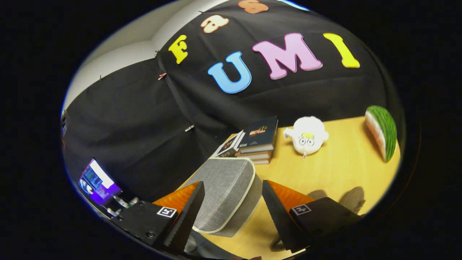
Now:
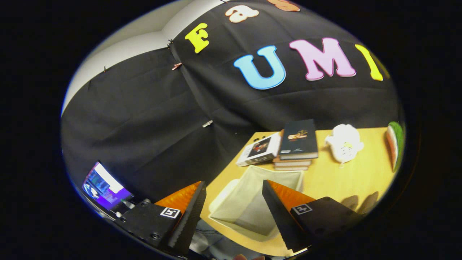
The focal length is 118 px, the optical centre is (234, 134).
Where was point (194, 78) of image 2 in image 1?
[176, 86]
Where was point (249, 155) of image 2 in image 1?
[218, 152]
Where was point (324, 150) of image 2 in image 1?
[288, 144]
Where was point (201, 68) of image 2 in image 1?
[182, 77]
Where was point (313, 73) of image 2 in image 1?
[276, 72]
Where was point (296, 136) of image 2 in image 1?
[257, 132]
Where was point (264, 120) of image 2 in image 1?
[237, 121]
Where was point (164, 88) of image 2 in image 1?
[151, 97]
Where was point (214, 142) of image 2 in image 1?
[196, 144]
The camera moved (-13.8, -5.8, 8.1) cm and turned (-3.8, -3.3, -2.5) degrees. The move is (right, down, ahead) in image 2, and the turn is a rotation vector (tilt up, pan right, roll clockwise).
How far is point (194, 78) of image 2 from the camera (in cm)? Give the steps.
Same point in image 1: (176, 86)
Lens distortion: too large to triangulate
Depth ≈ 96.1 cm
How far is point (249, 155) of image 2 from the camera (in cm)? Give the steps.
Same point in image 1: (218, 152)
Lens distortion: small
Corrected for the turn = (218, 152) rotated by (3.8, 3.3, 2.5) degrees = (224, 143)
Disparity in x = 224 − 249 = -25 px
Pixels from centre = 224 − 234 = -10 px
Depth = (focal length × move right − pixels from centre × move ahead) ÷ disparity = (118 × (-13.8) − (-10) × 8.1) ÷ (-25) = (-1628.4 − (-81)) ÷ (-25) = -1547.4 ÷ (-25) = 61.9 cm
